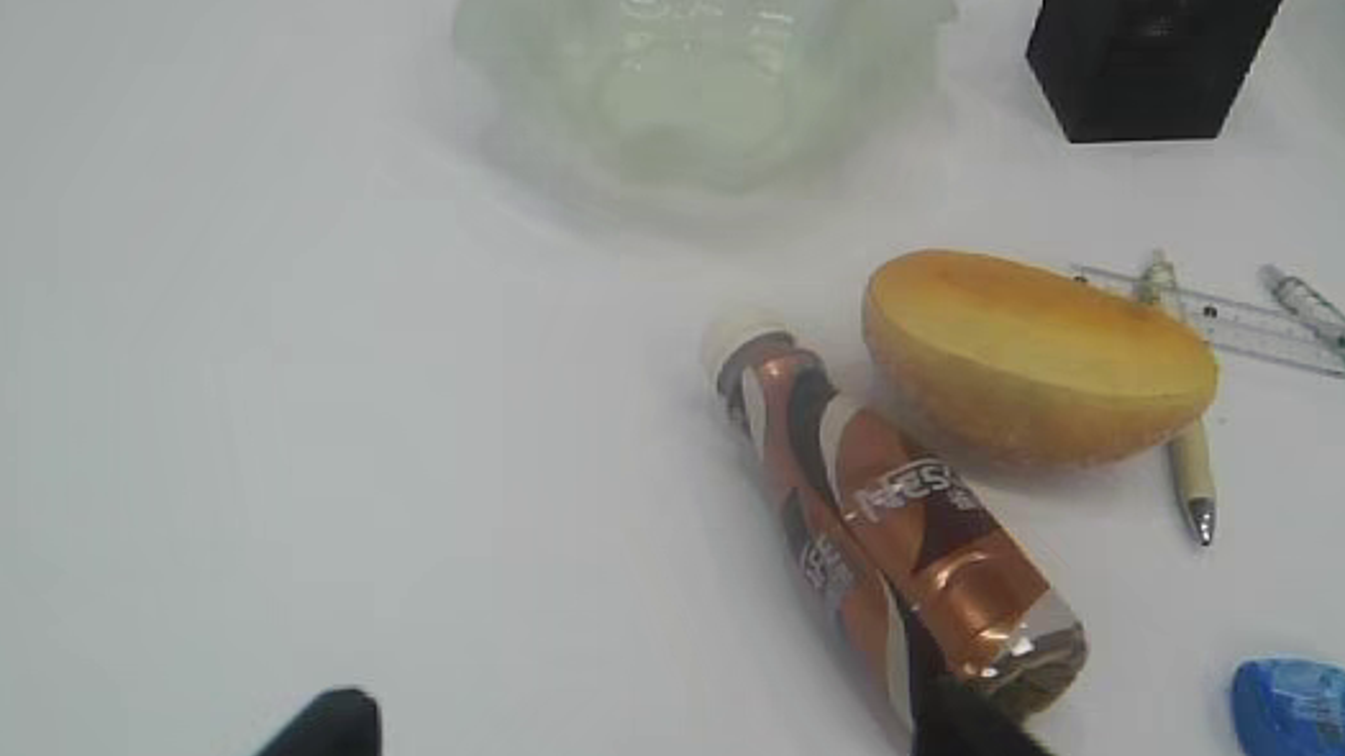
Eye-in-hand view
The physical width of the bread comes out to 0.065 m.
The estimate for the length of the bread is 0.111 m.
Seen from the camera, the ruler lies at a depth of 0.492 m.
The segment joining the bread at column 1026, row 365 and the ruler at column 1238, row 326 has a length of 0.134 m.
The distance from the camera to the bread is 0.414 m.
